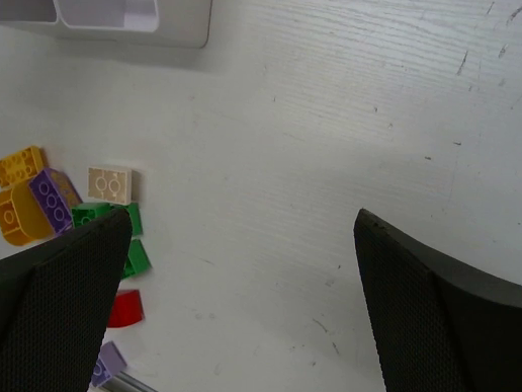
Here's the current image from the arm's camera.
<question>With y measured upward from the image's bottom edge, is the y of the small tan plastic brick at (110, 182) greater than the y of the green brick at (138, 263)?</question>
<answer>yes</answer>
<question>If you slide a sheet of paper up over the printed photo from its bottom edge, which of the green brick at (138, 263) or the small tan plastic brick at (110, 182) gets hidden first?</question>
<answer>the green brick</answer>
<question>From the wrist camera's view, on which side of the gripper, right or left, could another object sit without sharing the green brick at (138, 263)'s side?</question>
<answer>right</answer>
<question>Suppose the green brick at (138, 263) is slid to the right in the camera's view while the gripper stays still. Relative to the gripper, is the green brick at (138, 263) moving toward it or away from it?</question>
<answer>toward it</answer>
